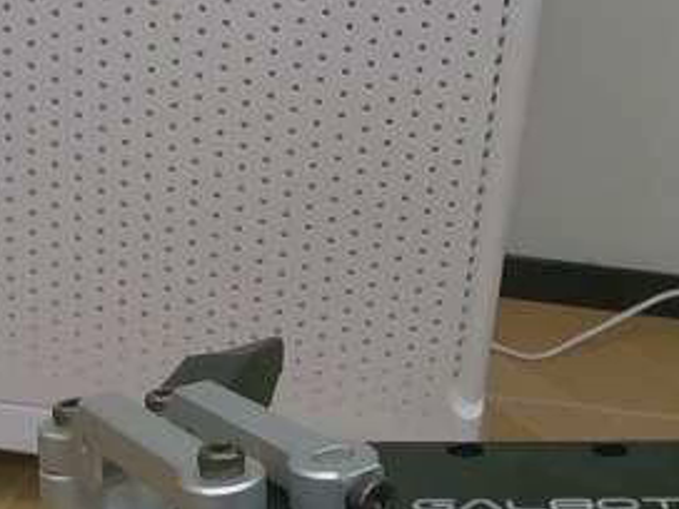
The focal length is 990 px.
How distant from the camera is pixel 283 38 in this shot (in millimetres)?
677

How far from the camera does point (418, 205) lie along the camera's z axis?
2.340 ft

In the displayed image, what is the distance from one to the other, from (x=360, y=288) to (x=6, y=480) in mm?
375

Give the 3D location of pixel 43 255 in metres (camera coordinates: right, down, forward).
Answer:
(-0.218, -0.002, 0.774)

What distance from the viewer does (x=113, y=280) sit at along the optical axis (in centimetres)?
77.3

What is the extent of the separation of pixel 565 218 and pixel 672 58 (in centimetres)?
24.3

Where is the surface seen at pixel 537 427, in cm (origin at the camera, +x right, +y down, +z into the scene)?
(20.4, 17.6, 101.6)

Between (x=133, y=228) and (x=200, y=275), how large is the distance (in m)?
0.060

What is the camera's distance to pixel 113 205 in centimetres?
74.8

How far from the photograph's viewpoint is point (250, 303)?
0.765m

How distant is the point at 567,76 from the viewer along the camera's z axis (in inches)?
45.45

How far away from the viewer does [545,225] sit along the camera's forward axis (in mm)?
1238

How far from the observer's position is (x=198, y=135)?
0.715 m

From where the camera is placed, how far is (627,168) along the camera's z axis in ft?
3.903

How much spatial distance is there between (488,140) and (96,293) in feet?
1.047

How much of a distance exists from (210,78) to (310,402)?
10.43 inches

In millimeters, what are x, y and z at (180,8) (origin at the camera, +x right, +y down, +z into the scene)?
(-108, -170, 679)
